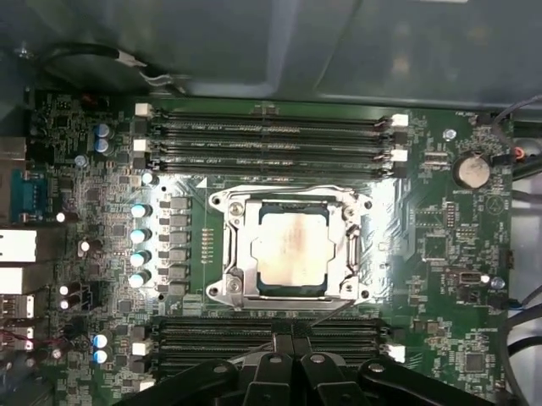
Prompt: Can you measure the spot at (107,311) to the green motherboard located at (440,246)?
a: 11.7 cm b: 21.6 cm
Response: b

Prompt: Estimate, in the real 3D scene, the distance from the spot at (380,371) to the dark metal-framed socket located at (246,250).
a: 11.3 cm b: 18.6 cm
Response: a

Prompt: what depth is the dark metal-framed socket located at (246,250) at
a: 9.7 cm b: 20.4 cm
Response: b

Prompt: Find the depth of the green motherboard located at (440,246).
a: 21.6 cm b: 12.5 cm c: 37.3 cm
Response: a

